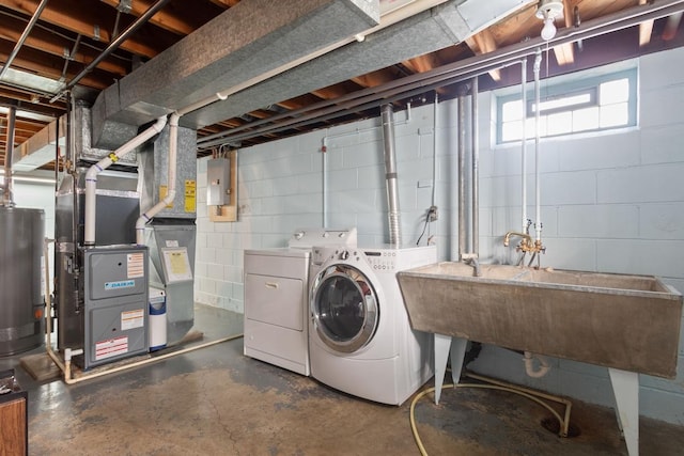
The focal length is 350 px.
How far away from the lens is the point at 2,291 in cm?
311

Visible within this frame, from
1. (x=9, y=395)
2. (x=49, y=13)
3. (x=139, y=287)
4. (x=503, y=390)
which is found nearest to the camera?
(x=9, y=395)

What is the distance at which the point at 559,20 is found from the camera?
204 centimetres

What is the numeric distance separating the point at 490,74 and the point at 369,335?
203cm

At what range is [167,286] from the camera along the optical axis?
10.3 ft

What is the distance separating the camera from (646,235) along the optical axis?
206 cm

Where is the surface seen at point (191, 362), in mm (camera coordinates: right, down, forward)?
(-1252, 1123, 2893)

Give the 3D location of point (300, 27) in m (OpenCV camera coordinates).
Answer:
(-0.19, -0.91, 1.56)

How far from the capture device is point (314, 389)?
8.01ft

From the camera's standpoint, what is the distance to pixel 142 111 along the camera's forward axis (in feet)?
8.76

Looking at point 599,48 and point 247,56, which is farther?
point 599,48

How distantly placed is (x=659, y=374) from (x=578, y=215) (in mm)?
1077

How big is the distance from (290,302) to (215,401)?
0.80 m

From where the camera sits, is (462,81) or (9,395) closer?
(9,395)

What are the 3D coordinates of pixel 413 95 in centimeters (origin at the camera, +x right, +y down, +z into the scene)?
(58, -107, 281)

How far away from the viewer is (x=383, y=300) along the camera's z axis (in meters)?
2.14

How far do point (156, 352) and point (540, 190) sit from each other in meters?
3.37

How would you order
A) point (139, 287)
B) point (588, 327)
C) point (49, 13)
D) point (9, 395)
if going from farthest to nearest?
point (139, 287), point (49, 13), point (588, 327), point (9, 395)

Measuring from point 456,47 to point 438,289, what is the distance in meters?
1.69

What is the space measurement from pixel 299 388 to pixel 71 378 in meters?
1.69

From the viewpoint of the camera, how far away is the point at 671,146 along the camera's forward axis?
1.99 metres

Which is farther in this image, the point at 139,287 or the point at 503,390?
the point at 139,287

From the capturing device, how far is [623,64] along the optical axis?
2.15 meters
